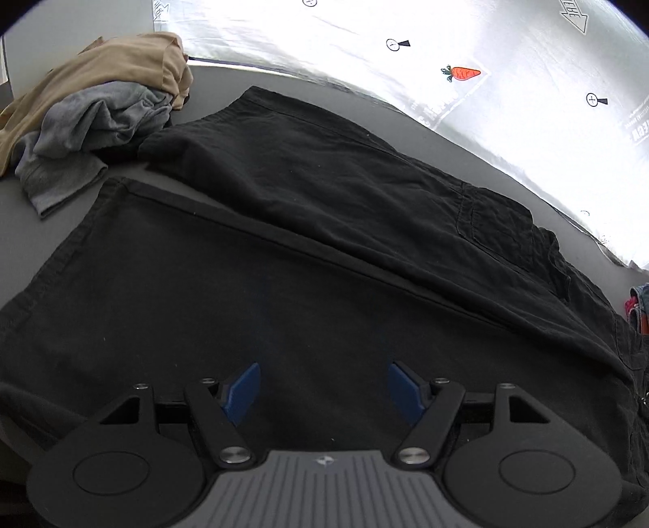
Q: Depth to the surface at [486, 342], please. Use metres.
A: 0.251 m
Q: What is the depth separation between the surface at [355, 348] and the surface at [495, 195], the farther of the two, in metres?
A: 0.165 m
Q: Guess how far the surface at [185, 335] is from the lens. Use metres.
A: 0.185 m
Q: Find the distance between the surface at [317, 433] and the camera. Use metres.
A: 0.173 m
